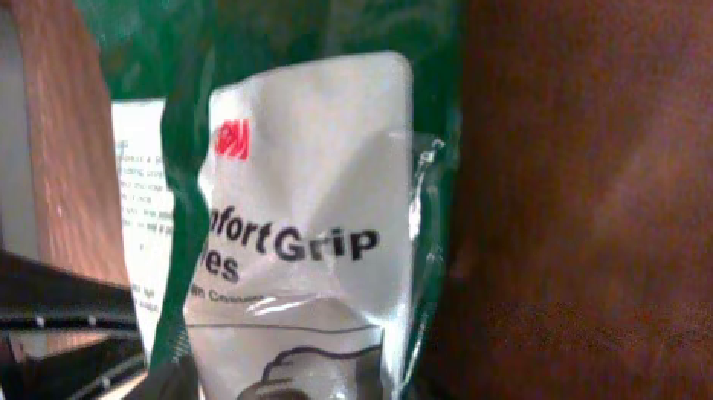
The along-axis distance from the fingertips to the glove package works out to 0.019 m.
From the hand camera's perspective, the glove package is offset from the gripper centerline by 0.062 m up.
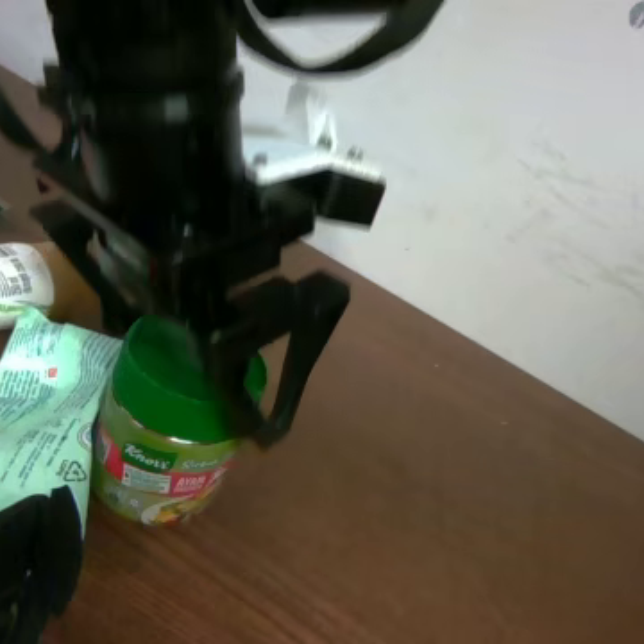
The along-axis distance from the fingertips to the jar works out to 0.127 m.
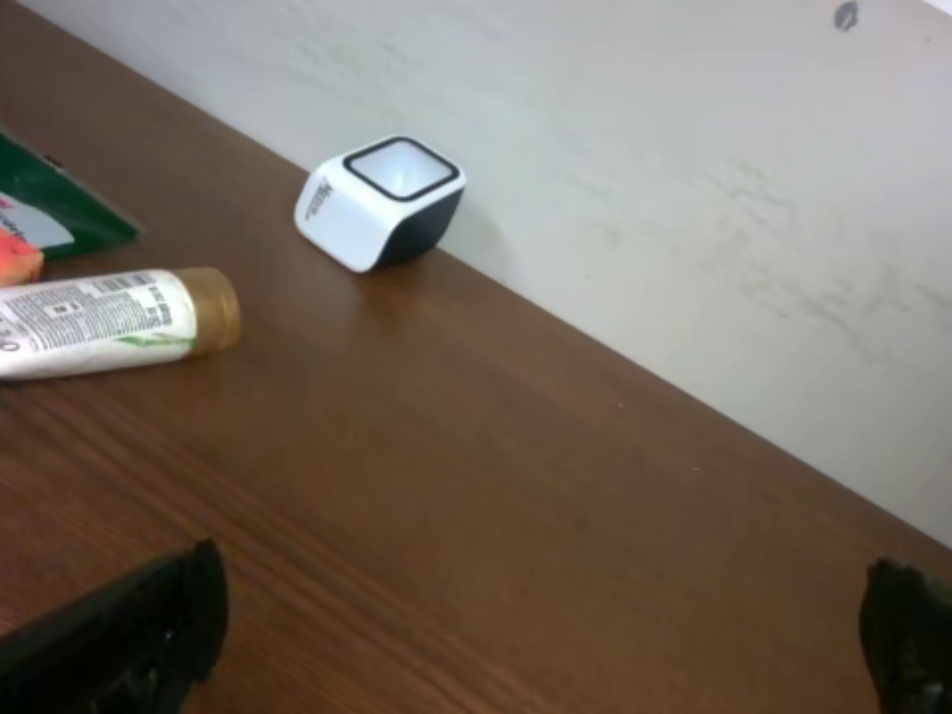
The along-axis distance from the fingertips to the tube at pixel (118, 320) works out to 0.205 m.
